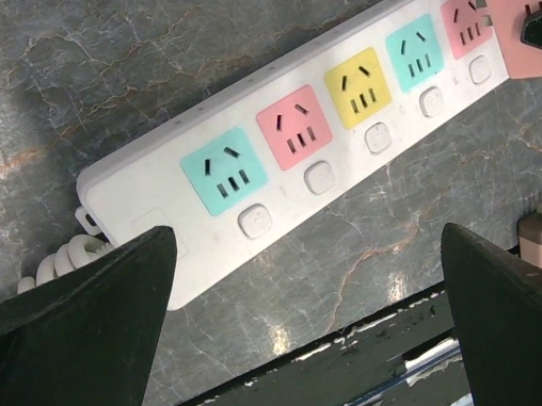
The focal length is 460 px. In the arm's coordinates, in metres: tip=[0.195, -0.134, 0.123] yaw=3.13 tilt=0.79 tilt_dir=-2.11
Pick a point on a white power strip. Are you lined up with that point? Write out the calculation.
White power strip: at (234, 172)
Spot straight below the gripper: (227, 179)
Offset right in the image ≈ 0.004 m
Offset up in the image ≈ 0.004 m
Image right, in the arm's axes = (cos(yaw), sin(yaw)) = (cos(3.13), sin(3.13)) = (-1.000, 0.012)
Image up, in the arm's axes = (-sin(yaw), cos(yaw)) = (-0.012, -1.000)
Move = offset right × image right + offset up × image up = 0.004 × (-1.000, 0.012) + 0.004 × (-0.012, -1.000) = (-0.004, -0.004) m
Goal = tip + move = (0.195, -0.134) + (-0.004, -0.004) = (0.191, -0.138) m
Distance to move = √((-0.004)² + (-0.004)²) = 0.006 m
Lined up (within 0.02 m)? 0.006 < 0.02, so yes
